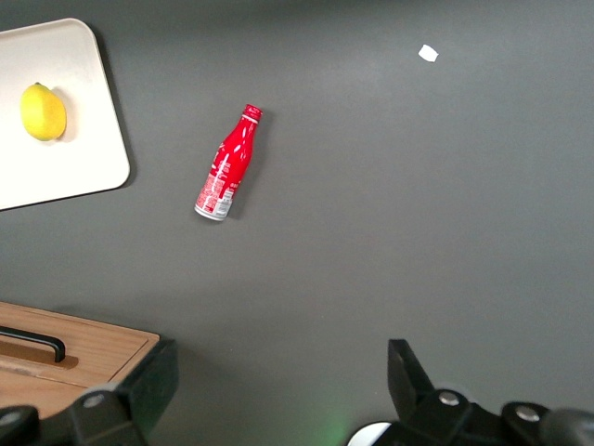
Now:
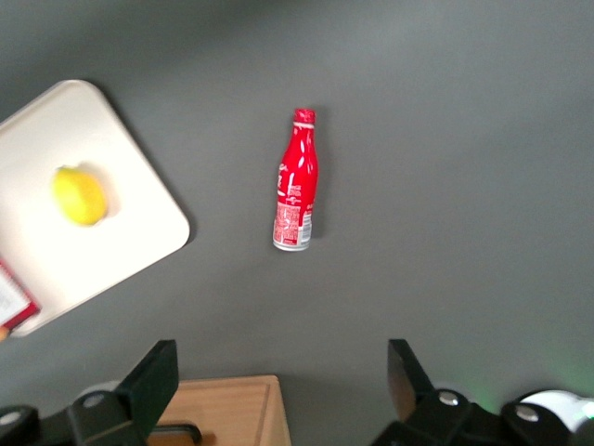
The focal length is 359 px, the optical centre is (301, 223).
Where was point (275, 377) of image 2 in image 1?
[157, 336]
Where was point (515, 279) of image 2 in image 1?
[387, 308]
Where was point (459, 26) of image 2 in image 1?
[389, 89]
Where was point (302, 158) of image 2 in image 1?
[239, 144]
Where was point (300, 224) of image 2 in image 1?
[220, 196]
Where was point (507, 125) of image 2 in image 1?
[408, 176]
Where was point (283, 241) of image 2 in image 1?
[202, 206]
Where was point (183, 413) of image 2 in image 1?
[58, 336]
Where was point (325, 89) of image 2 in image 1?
[276, 100]
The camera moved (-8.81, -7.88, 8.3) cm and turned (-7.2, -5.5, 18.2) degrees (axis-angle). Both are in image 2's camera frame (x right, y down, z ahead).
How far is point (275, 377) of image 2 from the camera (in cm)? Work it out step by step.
In image 1: (157, 336)
Lens distortion: small
Without the rotation = (157, 336) rotated by (7.2, 5.5, -18.2) degrees = (232, 317)
Shift in y = 317 - 377 = -60 px
Pixels from centre = 317 - 223 = 94 px
Depth = (focal length · move down - pixels from centre · move ahead) / shift = (359 · (-7.88) - 94 · 8.3) / (-60) = (-2828.92 - 780.2) / (-60) = -3609.12 / (-60) = 60.2 cm
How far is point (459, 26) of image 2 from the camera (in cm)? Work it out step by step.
In image 1: (389, 89)
Lens distortion: small
Without the rotation = (389, 89) rotated by (7.2, 5.5, -18.2) degrees = (374, 3)
Shift in x = 374 - 459 = -85 px
Pixels from centre = 374 - 301 = 73 px
Depth = (focal length · move right - pixels from centre · move ahead) / shift = (359 · (-8.81) - 73 · 8.3) / (-85) = (-3162.79 - 605.9) / (-85) = -3768.69 / (-85) = 44.3 cm
